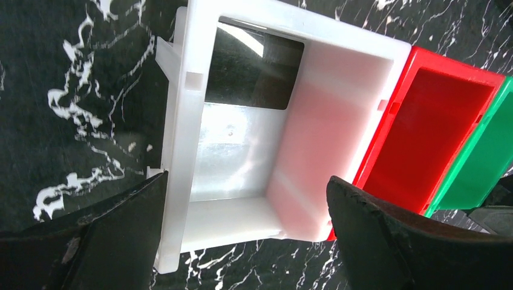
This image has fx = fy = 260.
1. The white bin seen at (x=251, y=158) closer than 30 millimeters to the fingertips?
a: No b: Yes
a
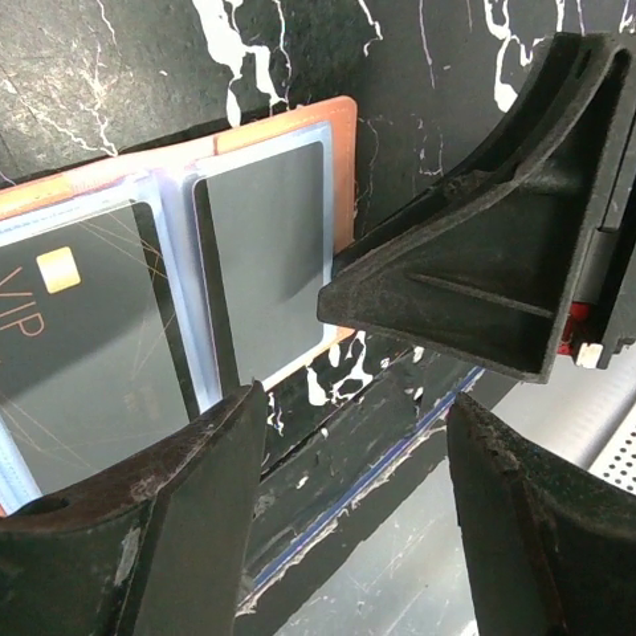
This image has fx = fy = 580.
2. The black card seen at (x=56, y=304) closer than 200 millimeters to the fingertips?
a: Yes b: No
a
